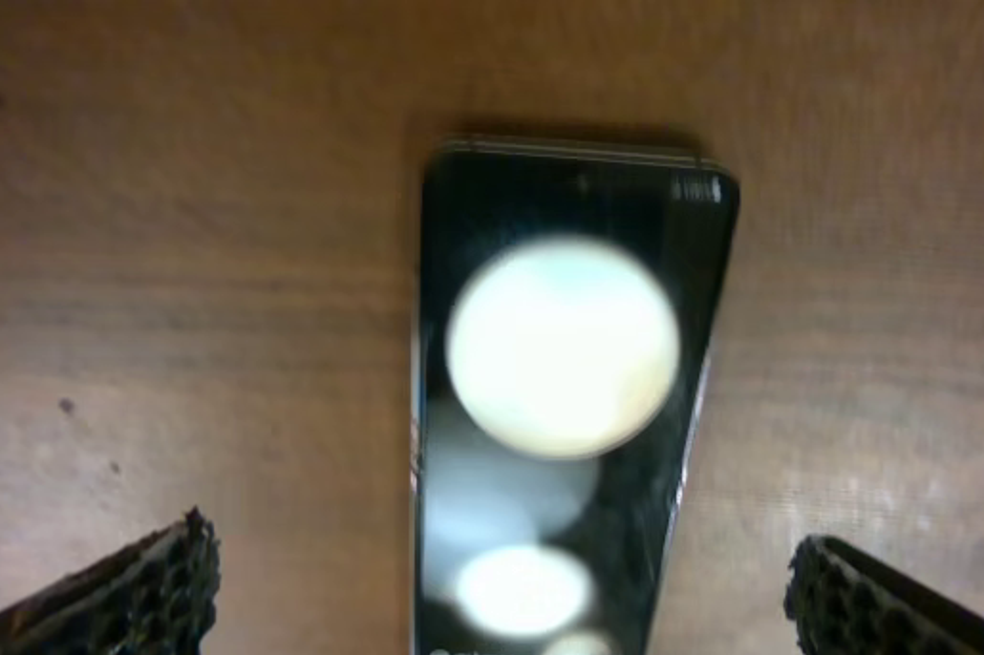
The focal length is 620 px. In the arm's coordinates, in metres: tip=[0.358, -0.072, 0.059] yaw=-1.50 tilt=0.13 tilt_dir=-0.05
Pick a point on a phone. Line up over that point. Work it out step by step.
Phone: at (577, 239)
Going straight down, the gripper lands at: (509, 399)
Gap right in the picture ≈ 0.015 m
Gap up in the picture ≈ 0.039 m
Picture right, in the arm's axes = (cos(yaw), sin(yaw)) = (cos(-1.50), sin(-1.50)) = (0.071, -0.997)
Picture up, in the arm's axes = (-sin(yaw), cos(yaw)) = (0.997, 0.071)
Move = gap right × picture right + gap up × picture up = 0.015 × (0.071, -0.997) + 0.039 × (0.997, 0.071) = (0.040, -0.012) m
Goal = tip + move = (0.358, -0.072) + (0.040, -0.012) = (0.398, -0.084) m
Length of the move = √(0.040² + (-0.012)²) = 0.042 m
Lined up already (within 0.02 m)? 0.042 ≥ 0.02, so no
